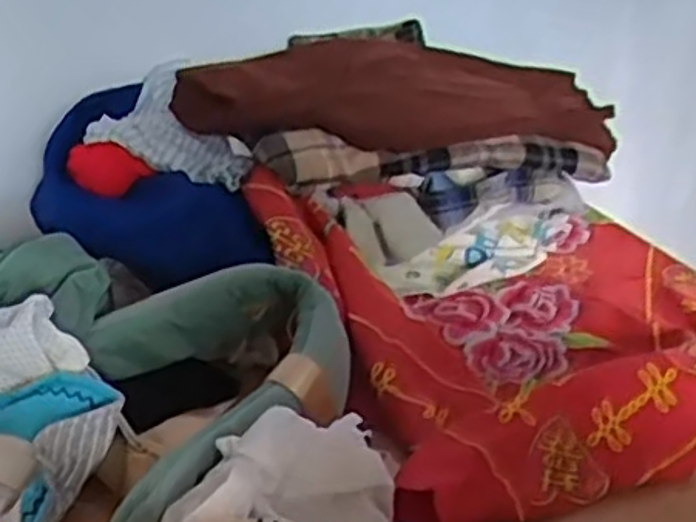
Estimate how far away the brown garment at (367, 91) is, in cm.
81.4
